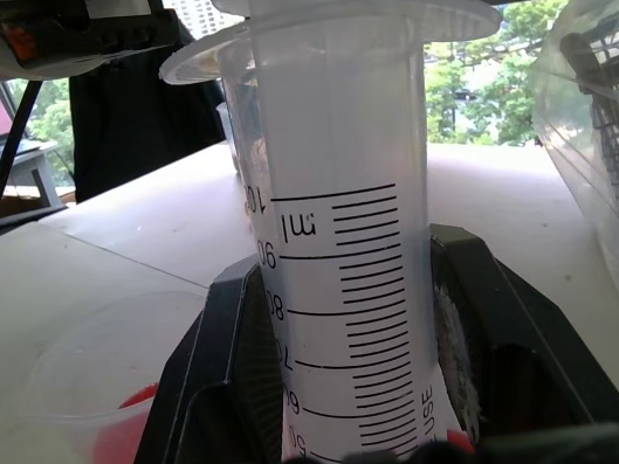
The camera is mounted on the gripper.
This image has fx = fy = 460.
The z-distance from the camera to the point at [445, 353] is 0.085 m.
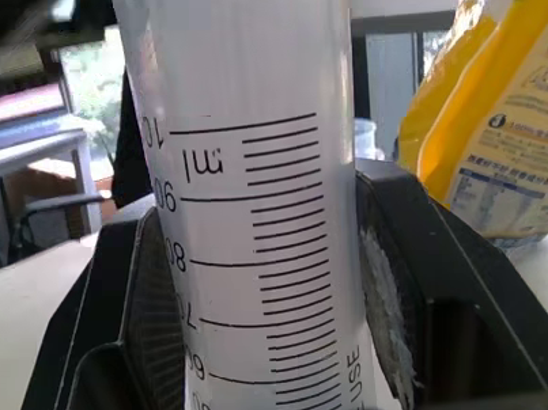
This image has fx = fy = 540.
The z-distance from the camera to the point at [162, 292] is 0.080 m.
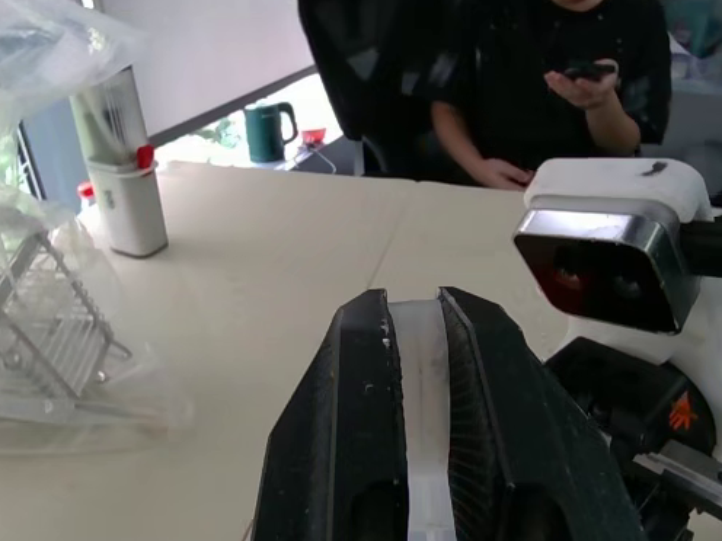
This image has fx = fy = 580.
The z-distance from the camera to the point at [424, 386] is 0.087 m.
